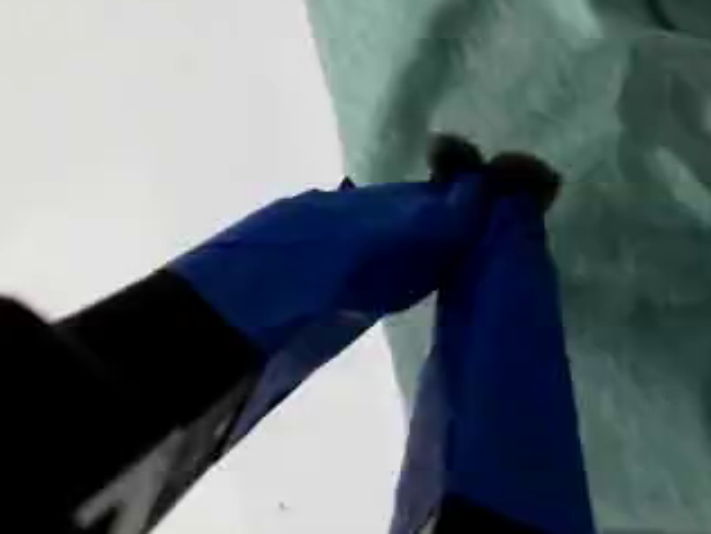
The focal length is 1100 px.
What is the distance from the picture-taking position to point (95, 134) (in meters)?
0.248

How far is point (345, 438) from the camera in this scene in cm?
24.2

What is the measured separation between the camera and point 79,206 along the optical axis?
10.09 inches

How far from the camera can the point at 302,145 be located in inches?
8.86

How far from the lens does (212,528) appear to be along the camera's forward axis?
0.268m

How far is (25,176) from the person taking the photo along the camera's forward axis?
262 millimetres

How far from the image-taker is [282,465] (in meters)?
0.252

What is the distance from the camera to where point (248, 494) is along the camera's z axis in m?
0.259

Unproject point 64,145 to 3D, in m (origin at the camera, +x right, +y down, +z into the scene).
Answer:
(-0.064, -0.027, 0.253)

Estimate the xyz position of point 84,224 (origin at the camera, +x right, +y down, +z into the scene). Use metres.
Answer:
(-0.061, -0.010, 0.257)

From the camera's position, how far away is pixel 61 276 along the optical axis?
0.266 meters
